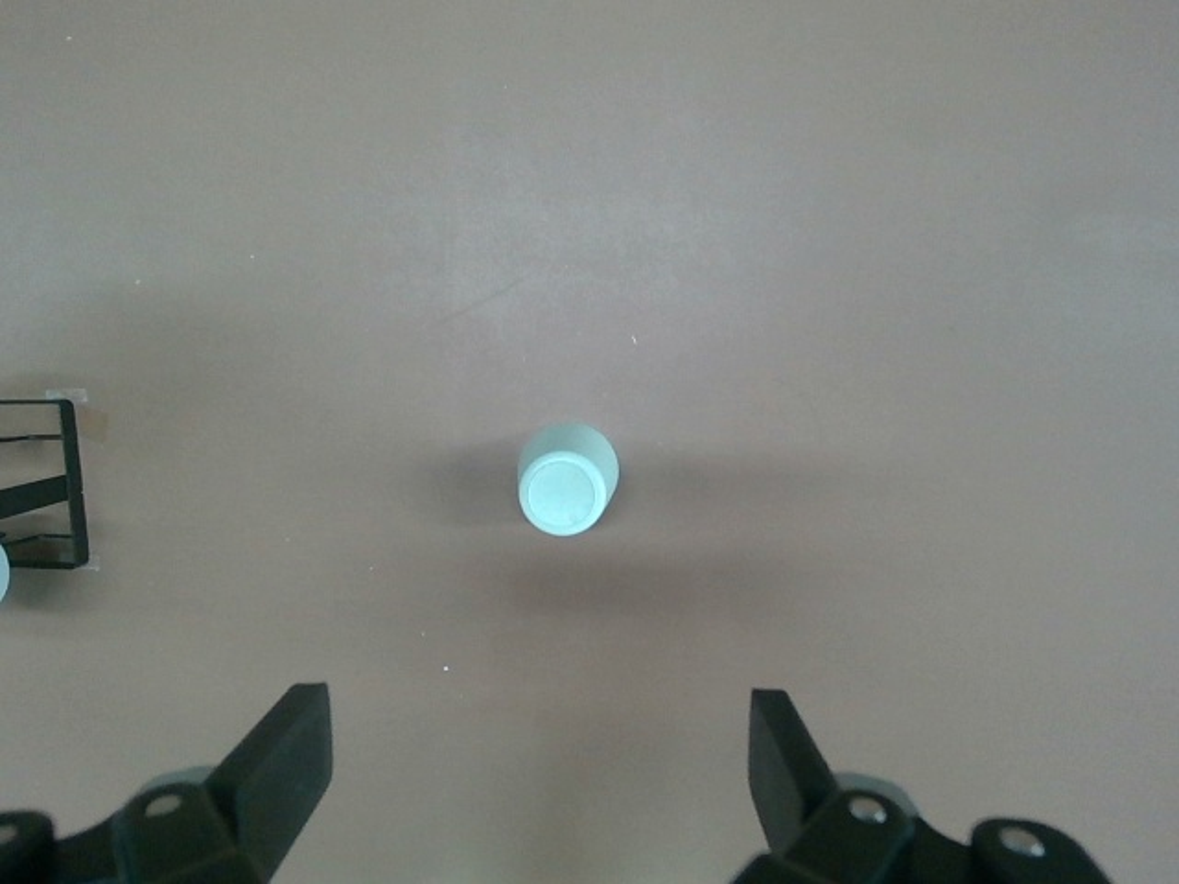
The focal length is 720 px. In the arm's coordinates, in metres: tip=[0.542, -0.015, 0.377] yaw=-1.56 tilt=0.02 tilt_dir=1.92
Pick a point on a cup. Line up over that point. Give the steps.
Cup: pixel (568, 485)
Where the gripper would land: (582, 480)
Gap right in the image ≈ -0.008 m
Gap up in the image ≈ -0.003 m
Image right, in the arm's axes = (cos(yaw), sin(yaw)) = (cos(-1.56), sin(-1.56)) = (0.011, -1.000)
Image up, in the arm's axes = (-sin(yaw), cos(yaw)) = (1.000, 0.011)
Move = gap right * image right + gap up * image up = -0.008 * (0.011, -1.000) + (-0.003) * (1.000, 0.011) = (-0.003, 0.008) m
Target = tip + move = (0.542, -0.015) + (-0.003, 0.008) = (0.539, -0.007) m
Distance to move = sqrt((-0.003)^2 + 0.008^2) = 0.009 m
Lined up before the move (within 0.02 m)? 0.009 < 0.02, so yes
